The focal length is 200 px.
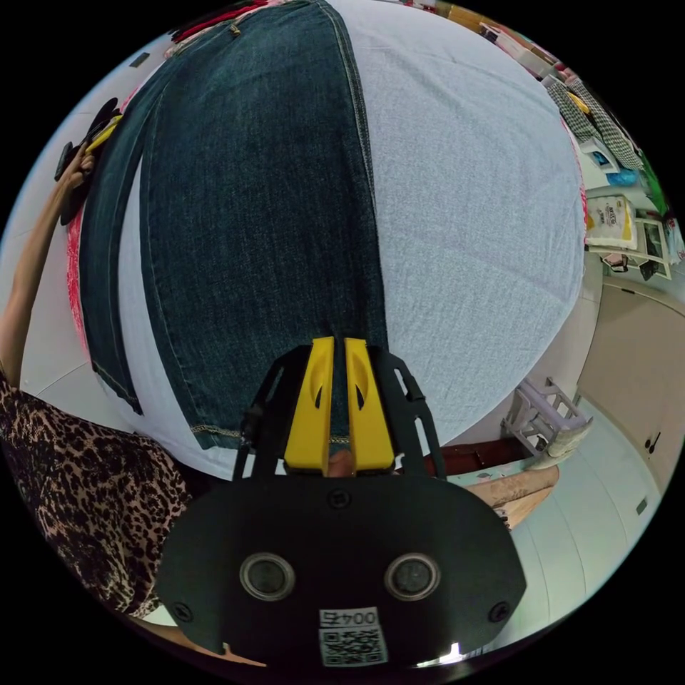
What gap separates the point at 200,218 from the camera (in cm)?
13.4

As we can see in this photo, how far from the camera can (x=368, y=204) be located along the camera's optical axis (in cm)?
11.4

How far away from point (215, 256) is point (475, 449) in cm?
165.0

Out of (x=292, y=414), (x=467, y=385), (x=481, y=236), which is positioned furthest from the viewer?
(x=467, y=385)

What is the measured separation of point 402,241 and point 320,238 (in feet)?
0.20

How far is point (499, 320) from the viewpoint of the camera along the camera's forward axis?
5.64 inches

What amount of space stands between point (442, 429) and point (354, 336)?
0.471ft

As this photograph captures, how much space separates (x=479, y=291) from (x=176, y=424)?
1.461ft

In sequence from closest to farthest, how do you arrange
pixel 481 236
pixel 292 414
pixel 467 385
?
1. pixel 292 414
2. pixel 481 236
3. pixel 467 385

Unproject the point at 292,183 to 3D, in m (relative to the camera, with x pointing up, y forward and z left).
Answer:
(0.132, 0.120, 0.038)

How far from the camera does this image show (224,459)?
26.0 centimetres

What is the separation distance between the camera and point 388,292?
148mm

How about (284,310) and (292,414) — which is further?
(284,310)

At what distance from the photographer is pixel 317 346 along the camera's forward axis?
110 millimetres

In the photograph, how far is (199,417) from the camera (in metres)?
0.22

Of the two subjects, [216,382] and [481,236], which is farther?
[216,382]

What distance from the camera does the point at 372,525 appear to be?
0.04 meters

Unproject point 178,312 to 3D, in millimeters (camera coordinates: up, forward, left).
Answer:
(41, 170, 177)

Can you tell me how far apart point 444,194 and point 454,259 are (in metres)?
0.05

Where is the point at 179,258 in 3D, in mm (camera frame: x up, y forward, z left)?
(94, 149, 166)

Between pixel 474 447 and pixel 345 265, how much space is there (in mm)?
1567

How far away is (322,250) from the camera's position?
13.9 centimetres
